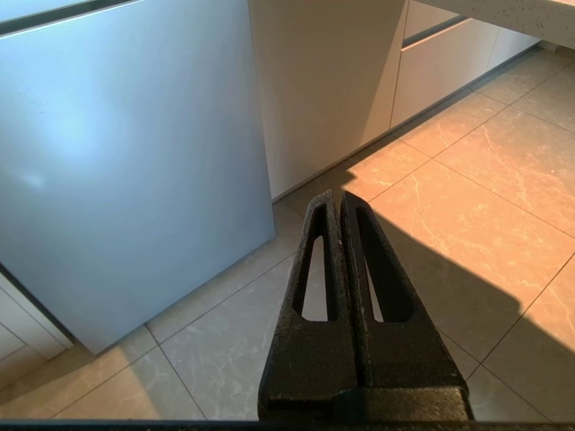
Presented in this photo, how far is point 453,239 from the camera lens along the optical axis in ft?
4.017

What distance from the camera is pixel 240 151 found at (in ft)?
3.139

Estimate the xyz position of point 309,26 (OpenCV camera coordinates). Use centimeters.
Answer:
(5.7, -47.4, 96.9)

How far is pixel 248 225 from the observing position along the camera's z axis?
113.1cm

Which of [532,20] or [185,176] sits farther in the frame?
[185,176]

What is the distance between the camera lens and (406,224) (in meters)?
1.280

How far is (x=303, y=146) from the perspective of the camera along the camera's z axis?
1.214 meters

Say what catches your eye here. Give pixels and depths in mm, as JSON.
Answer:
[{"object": "floor tiles", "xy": [520, 197], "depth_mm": 1319}]

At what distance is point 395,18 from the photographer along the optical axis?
1.167m

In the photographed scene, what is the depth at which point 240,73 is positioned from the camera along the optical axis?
0.836 meters

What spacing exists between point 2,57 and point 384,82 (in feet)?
3.496

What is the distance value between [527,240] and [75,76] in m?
1.274

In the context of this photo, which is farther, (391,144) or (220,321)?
(391,144)

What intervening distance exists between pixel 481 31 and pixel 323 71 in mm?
863

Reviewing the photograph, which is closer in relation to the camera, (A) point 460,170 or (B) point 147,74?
(B) point 147,74

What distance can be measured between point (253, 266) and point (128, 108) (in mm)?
633

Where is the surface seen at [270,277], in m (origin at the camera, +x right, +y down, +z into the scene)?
(-0.051, 0.186, 1.184)

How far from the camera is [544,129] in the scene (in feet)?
5.147
